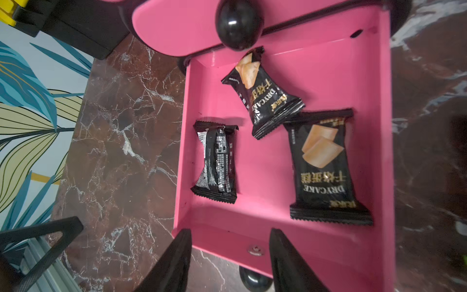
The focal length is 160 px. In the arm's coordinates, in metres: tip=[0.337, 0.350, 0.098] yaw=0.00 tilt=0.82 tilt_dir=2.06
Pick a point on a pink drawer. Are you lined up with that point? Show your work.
Pink drawer: at (265, 182)
Spot straight below the gripper: (264, 217)
Offset right in the picture ≈ 0.003 m
Offset up in the picture ≈ 0.031 m
Picture right, in the arm's axes = (cos(yaw), sin(yaw)) = (cos(0.00), sin(0.00)) = (1.000, 0.000)
Picture up, in the arm's axes = (-sin(yaw), cos(yaw)) = (0.000, 1.000)
Move = offset right × picture right + offset up × picture up = 0.003 × (1.000, 0.000) + 0.031 × (0.000, 1.000) = (0.003, 0.031) m
Target = tip + move = (0.337, 0.350) + (0.003, 0.031) = (0.340, 0.381) m
Length of the move = √(0.003² + 0.031²) = 0.031 m
Lined up (within 0.02 m)? 0.031 ≥ 0.02, so no
